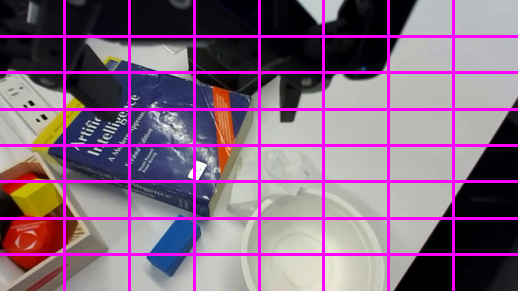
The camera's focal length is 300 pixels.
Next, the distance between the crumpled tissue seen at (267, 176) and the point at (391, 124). 244 mm
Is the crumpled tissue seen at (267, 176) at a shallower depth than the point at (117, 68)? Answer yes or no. Yes
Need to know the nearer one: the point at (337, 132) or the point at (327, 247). The point at (327, 247)
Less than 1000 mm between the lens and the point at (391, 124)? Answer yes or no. Yes
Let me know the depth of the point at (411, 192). 421 mm
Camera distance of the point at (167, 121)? 401 mm
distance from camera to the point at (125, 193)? 400 mm
